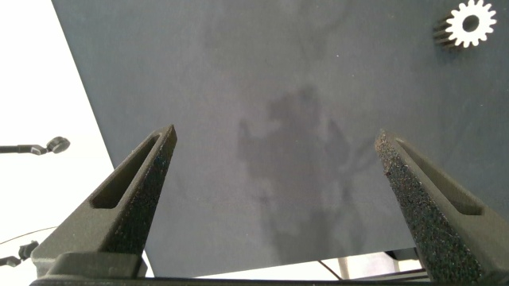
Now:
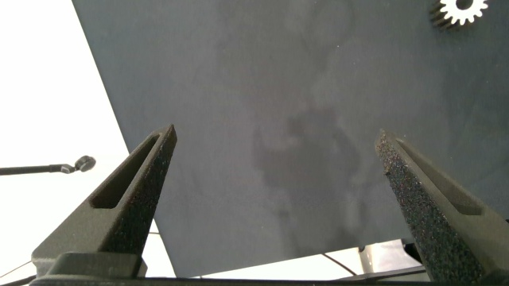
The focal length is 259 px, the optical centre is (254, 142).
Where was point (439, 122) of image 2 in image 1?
[431, 142]
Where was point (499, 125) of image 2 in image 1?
[488, 149]
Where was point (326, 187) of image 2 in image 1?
[314, 199]
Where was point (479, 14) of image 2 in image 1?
[484, 38]
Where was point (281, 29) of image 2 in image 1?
[279, 32]
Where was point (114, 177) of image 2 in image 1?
on the gripper
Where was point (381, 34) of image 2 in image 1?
[383, 47]
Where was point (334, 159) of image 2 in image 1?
[324, 171]
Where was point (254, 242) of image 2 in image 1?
[238, 249]
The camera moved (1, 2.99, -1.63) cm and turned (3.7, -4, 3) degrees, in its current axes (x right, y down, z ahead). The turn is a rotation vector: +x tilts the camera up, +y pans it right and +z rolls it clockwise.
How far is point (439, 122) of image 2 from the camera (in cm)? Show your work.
In image 1: (431, 142)
Lens distortion: small
Corrected for the turn = (431, 142) rotated by (-3.7, 4, -3) degrees = (459, 149)
Disparity in y = 149 - 122 = 27 px
Pixels from centre = 149 - 142 = 7 px
Depth = (focal length * move down - pixels from centre * move ahead) / disparity = (259 * 2.99 - 7 * (-1.63)) / 27 = (774.41 - (-11.41)) / 27 = 785.82 / 27 = 29.1 cm
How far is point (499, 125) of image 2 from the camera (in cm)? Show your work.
In image 1: (488, 149)
Lens distortion: small
Corrected for the turn = (488, 149) rotated by (-3.7, 4, -3) degrees = (524, 153)
Disparity in y = 153 - 125 = 28 px
Pixels from centre = 153 - 142 = 11 px
Depth = (focal length * move down - pixels from centre * move ahead) / disparity = (259 * 2.99 - 11 * (-1.63)) / 28 = (774.41 - (-17.93)) / 28 = 792.34 / 28 = 28.3 cm
